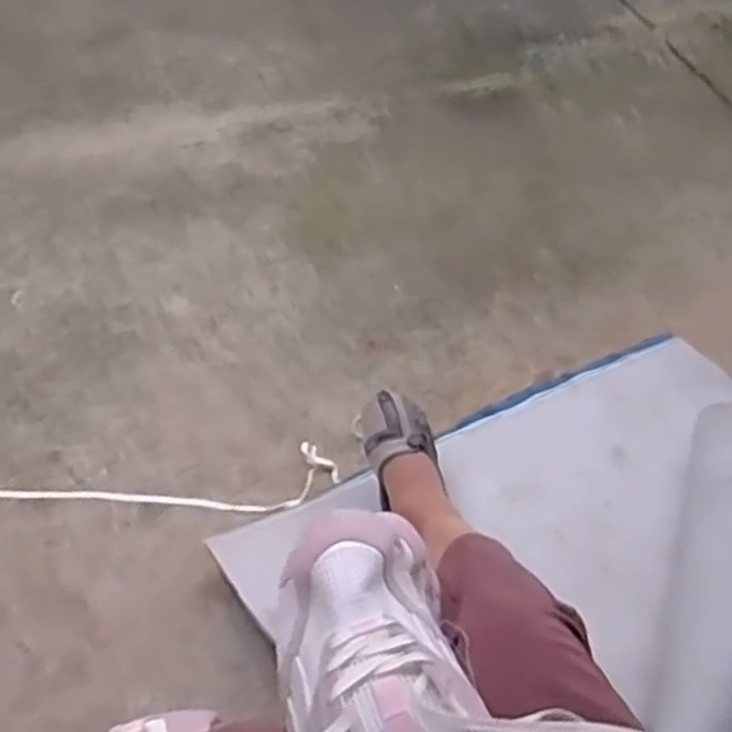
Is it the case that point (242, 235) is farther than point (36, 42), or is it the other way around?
point (36, 42)

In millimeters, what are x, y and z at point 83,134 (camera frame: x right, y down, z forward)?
(-570, -482, 1816)

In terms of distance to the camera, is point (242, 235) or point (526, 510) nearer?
point (526, 510)

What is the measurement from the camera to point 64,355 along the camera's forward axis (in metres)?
1.360

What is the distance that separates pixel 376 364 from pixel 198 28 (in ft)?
4.338

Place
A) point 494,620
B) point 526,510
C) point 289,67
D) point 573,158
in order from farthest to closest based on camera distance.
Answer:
point 289,67 → point 573,158 → point 526,510 → point 494,620

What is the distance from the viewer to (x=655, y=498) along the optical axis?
102.8cm

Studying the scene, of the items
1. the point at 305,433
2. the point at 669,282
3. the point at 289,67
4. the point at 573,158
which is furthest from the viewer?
the point at 289,67

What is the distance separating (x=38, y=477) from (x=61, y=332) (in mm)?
277

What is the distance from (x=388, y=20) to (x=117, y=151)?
33.30 inches

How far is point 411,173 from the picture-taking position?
1.696 metres

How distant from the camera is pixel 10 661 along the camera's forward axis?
3.369 ft

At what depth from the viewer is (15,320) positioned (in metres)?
1.427

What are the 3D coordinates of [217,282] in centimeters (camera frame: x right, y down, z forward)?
(-24.1, -14.3, 146.4)

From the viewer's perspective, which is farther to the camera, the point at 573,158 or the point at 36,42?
the point at 36,42

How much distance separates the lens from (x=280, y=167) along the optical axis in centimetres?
169.4

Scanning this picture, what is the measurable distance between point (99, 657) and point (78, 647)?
3.2cm

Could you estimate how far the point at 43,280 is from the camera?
158.2cm

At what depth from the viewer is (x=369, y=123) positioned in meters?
1.779

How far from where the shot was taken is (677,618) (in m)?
0.940

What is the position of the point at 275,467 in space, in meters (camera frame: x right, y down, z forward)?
(-0.115, 0.135, 1.162)

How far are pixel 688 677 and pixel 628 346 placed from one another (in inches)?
20.47

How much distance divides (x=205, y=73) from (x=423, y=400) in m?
1.156
